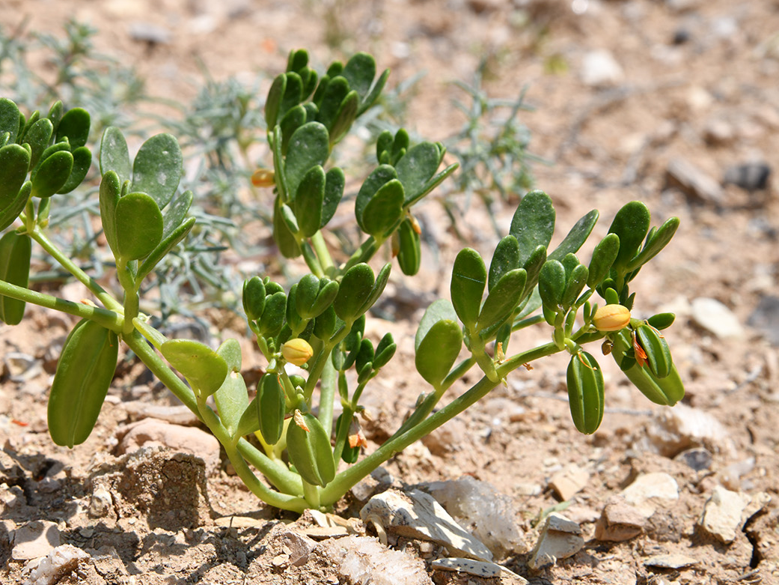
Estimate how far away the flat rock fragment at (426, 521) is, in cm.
63.5
